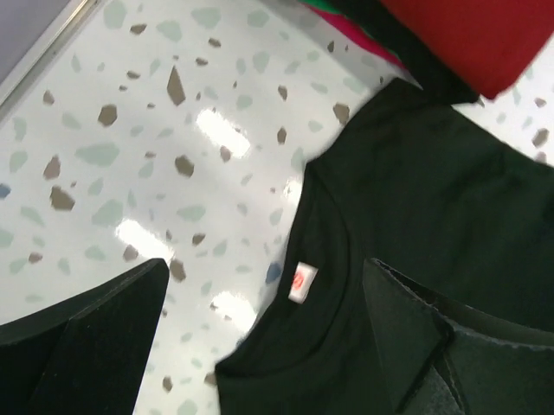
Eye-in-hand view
What forward advance puts the fingertips level with the cloth near x=416, y=190? Report lengths in meters. Use a full sentence.
Along where the gripper points, the separation between its tips and the cloth near x=416, y=190 is 0.141 meters.
How far do the fingertips need to slide left or right to match up with the cloth near x=416, y=190? Report lengths in meters. Use a full sentence.
With respect to the gripper tips, the lateral displacement of the cloth near x=416, y=190 is 0.134 meters to the right.
